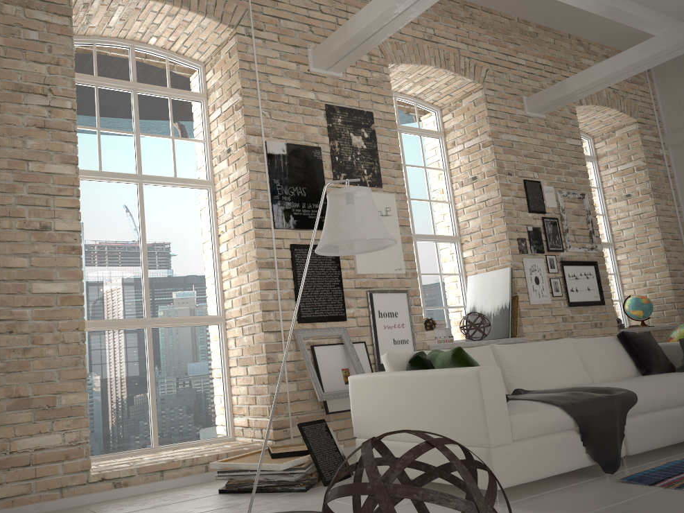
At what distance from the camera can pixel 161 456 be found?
4575mm

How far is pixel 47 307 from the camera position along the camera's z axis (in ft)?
13.0

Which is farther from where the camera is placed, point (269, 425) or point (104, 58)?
point (104, 58)

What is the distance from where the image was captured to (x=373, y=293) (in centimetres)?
574

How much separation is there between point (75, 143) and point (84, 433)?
2.06 metres

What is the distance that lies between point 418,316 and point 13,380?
144 inches

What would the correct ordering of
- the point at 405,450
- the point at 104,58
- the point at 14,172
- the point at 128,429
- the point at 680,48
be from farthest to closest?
1. the point at 680,48
2. the point at 104,58
3. the point at 128,429
4. the point at 14,172
5. the point at 405,450

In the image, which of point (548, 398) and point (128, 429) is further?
point (128, 429)

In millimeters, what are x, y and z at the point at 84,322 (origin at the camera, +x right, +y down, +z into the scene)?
(-1775, 459, 4075)

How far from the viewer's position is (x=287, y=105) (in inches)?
219

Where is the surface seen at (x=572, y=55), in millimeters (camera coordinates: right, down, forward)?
(3013, -2653, 8696)

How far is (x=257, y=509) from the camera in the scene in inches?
134

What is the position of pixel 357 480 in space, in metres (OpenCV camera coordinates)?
(0.05, 0.74, 2.07)

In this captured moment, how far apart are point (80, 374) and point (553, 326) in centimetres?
522

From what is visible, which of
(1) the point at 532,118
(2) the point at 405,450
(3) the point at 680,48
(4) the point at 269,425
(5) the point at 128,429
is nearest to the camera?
(4) the point at 269,425

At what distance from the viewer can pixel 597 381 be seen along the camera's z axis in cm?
510

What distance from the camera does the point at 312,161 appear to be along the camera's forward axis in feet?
18.3

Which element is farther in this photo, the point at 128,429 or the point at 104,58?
the point at 104,58

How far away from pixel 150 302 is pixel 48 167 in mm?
1491

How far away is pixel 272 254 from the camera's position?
515cm

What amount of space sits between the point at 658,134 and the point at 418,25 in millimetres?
4655

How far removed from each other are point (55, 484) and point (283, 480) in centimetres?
148

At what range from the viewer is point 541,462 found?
3395 millimetres
